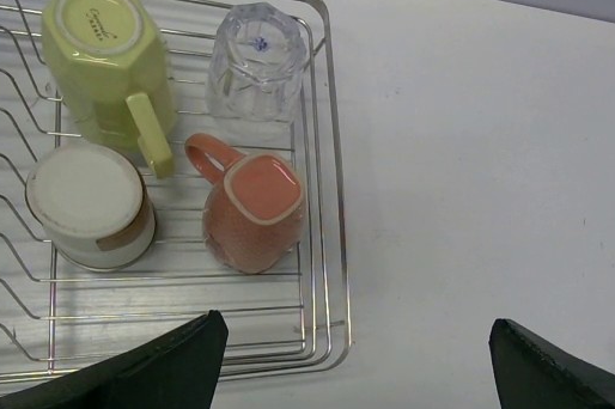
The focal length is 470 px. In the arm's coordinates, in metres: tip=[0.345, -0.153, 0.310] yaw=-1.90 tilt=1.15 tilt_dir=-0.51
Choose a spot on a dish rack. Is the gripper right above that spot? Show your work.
Dish rack: pixel (64, 316)
Where the gripper would land: (252, 361)
Offset right in the image ≈ -0.151 m
Offset up in the image ≈ 0.032 m
Image right, in the arm's axes = (cos(yaw), sin(yaw)) = (cos(-1.90), sin(-1.90)) = (-0.323, -0.946)
Image up, in the arm's axes = (-sin(yaw), cos(yaw)) = (0.946, -0.323)
Move = offset right × image right + offset up × image up = -0.151 × (-0.323, -0.946) + 0.032 × (0.946, -0.323) = (0.079, 0.133) m
Target = tip + move = (0.345, -0.153) + (0.079, 0.133) = (0.424, -0.020) m
Distance to move = √(0.079² + 0.133²) = 0.155 m
Lined up (within 0.02 m)? 0.155 ≥ 0.02, so no
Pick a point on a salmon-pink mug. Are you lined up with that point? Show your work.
Salmon-pink mug: pixel (253, 219)
Where the gripper would land: (252, 361)
Offset right in the image ≈ -0.020 m
Offset up in the image ≈ 0.088 m
Image right, in the arm's axes = (cos(yaw), sin(yaw)) = (cos(-1.90), sin(-1.90)) = (-0.323, -0.946)
Image up, in the arm's axes = (-sin(yaw), cos(yaw)) = (0.946, -0.323)
Move = offset right × image right + offset up × image up = -0.020 × (-0.323, -0.946) + 0.088 × (0.946, -0.323) = (0.090, -0.010) m
Target = tip + move = (0.345, -0.153) + (0.090, -0.010) = (0.435, -0.163) m
Distance to move = √(0.090² + (-0.010)²) = 0.091 m
Lined up (within 0.02 m)? 0.091 ≥ 0.02, so no
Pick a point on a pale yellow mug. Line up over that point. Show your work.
Pale yellow mug: pixel (104, 49)
Where the gripper would land: (252, 361)
Offset right in the image ≈ -0.119 m
Offset up in the image ≈ 0.183 m
Image right, in the arm's axes = (cos(yaw), sin(yaw)) = (cos(-1.90), sin(-1.90)) = (-0.323, -0.946)
Image up, in the arm's axes = (-sin(yaw), cos(yaw)) = (0.946, -0.323)
Move = offset right × image right + offset up × image up = -0.119 × (-0.323, -0.946) + 0.183 × (0.946, -0.323) = (0.212, 0.053) m
Target = tip + move = (0.345, -0.153) + (0.212, 0.053) = (0.557, -0.100) m
Distance to move = √(0.212² + 0.053²) = 0.219 m
Lined up to begin with (within 0.02 m)? 0.219 ≥ 0.02, so no
